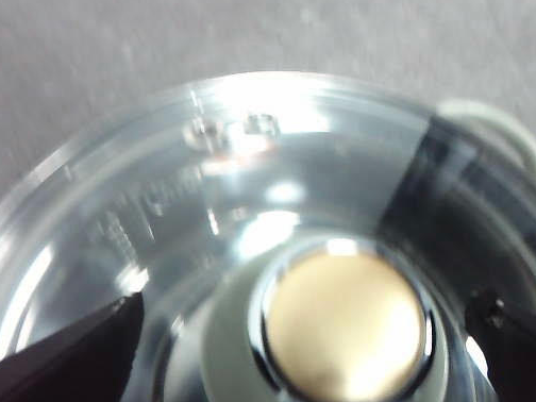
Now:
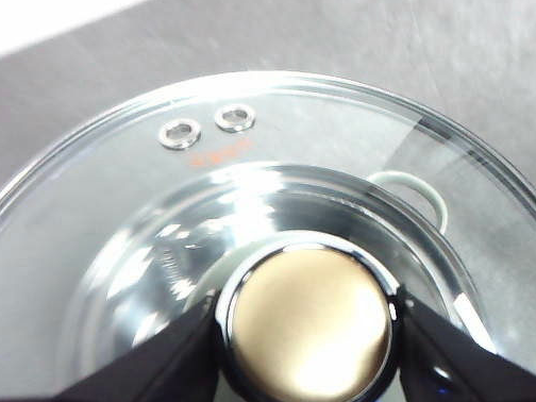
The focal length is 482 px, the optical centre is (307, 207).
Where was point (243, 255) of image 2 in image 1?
moved
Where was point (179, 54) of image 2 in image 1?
out of view
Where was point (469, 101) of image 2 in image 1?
[522, 10]
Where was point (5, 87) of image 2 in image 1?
out of view
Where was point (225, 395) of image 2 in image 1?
moved
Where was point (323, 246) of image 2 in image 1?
moved
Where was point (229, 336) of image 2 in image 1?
moved
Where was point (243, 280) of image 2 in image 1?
moved
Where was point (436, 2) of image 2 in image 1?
out of view
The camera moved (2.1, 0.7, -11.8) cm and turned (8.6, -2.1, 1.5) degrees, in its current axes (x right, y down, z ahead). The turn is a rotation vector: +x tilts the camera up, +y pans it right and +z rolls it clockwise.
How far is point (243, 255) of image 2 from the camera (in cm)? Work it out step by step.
Match in image 1: it moved, so can't triangulate
Depth ≈ 12.9 cm
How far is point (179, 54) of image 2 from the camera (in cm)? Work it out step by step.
Match in image 1: out of view, so can't triangulate
Depth ≈ 62.8 cm
